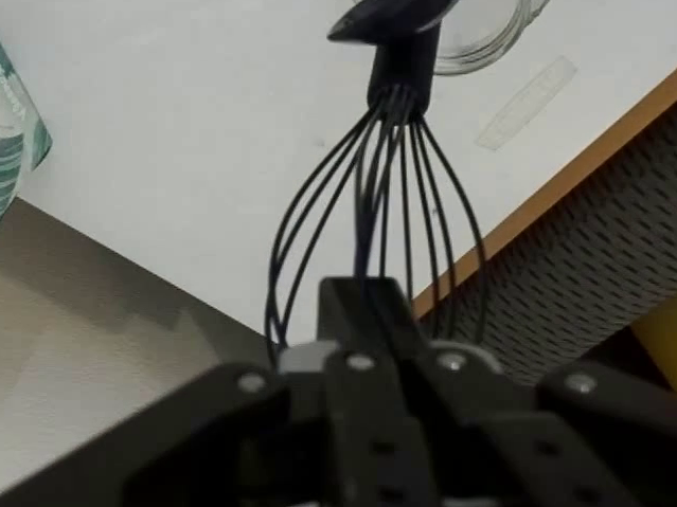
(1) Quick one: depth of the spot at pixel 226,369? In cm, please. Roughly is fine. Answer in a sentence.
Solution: Seen from the camera, the spot at pixel 226,369 lies at a depth of 12 cm.
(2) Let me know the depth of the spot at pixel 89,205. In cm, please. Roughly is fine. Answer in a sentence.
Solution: From the lens, the spot at pixel 89,205 is about 63 cm away.
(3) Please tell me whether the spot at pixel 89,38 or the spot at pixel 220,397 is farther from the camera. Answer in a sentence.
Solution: In this photo, of the spot at pixel 89,38 and the spot at pixel 220,397, the more distant one is the spot at pixel 89,38.
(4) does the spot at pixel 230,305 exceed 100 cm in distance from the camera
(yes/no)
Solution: no
